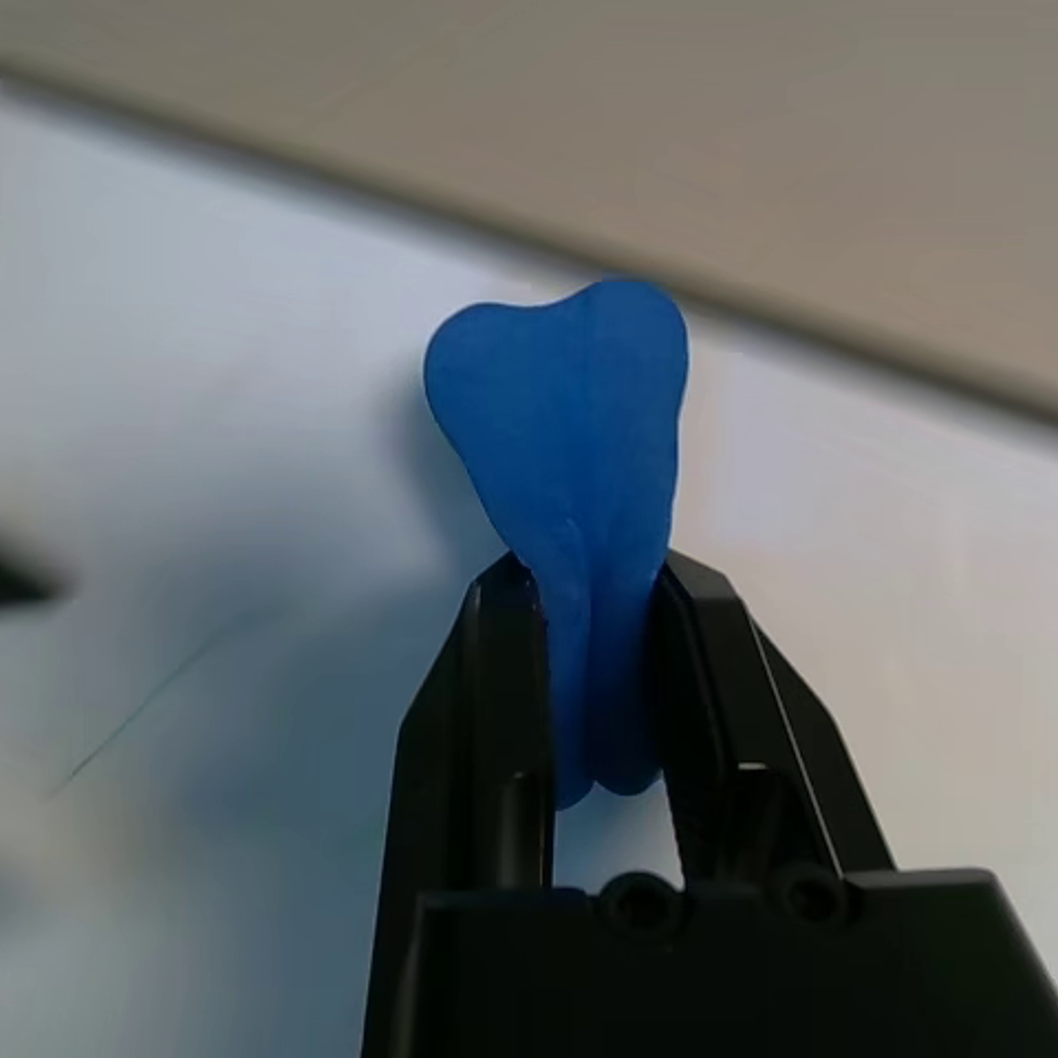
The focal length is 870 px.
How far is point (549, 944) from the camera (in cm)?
6.1
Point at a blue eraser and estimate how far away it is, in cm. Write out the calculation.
Location: (554, 397)
Edge pixels: (545, 306), (635, 791)
Apparent size = √((635 − 545)² + (791 − 306)²) = 493 px
True size ≈ 7.1 cm
Depth = focal length × true size / apparent size = 870 × 7.1 / 493 = 12.5 cm
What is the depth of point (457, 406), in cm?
11.9
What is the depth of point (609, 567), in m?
0.119
